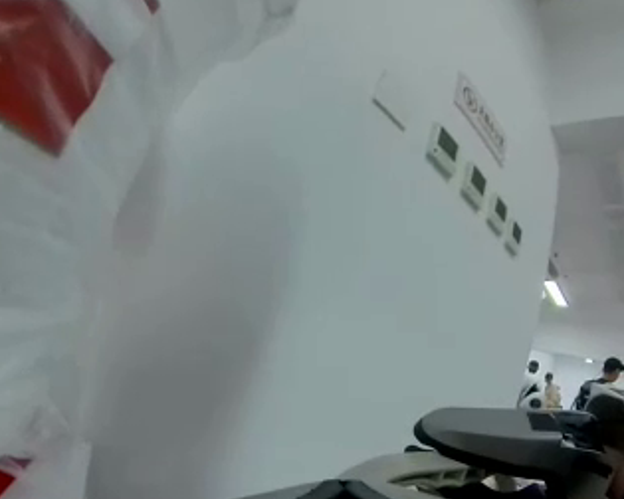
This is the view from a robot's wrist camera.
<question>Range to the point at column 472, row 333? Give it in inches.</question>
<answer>25.3 inches</answer>
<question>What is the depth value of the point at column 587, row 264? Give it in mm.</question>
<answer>3833 millimetres</answer>
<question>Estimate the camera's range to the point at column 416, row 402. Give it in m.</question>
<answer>0.519 metres</answer>
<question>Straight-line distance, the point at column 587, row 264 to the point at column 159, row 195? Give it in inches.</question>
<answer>228.8 inches</answer>
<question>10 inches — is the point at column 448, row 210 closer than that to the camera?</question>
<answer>no</answer>
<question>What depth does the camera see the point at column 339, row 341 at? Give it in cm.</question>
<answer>43.2 centimetres</answer>
